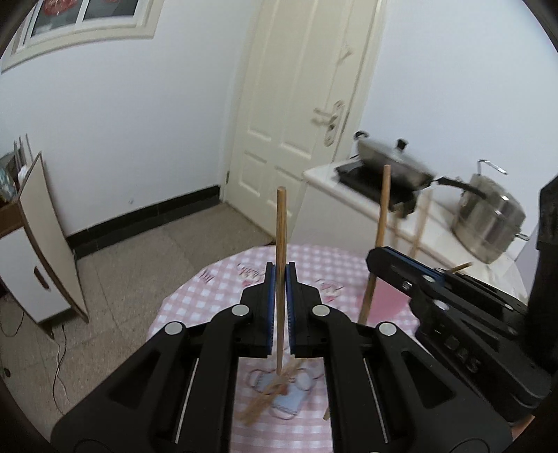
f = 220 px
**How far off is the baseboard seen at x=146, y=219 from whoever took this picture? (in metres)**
approximately 1.401 m

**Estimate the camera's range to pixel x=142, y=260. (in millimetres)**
approximately 1099 mm

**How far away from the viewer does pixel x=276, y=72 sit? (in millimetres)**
approximately 1142 mm

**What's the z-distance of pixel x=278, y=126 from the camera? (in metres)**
approximately 1.276 m

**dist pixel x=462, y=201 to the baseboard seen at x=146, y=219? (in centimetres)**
approximately 184.5 cm

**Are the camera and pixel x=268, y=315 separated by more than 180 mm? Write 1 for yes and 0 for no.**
0

